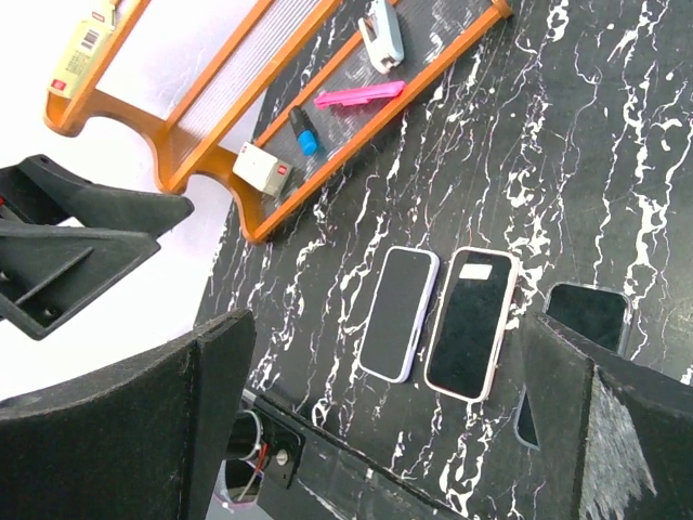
Projected onto the approach axis, the distance from the fingertips to the phone seen at (483, 270) comes to 9 inches.
Relative to the jaws, the side-to-side position of the phone seen at (483, 270) is 3 inches to the right.
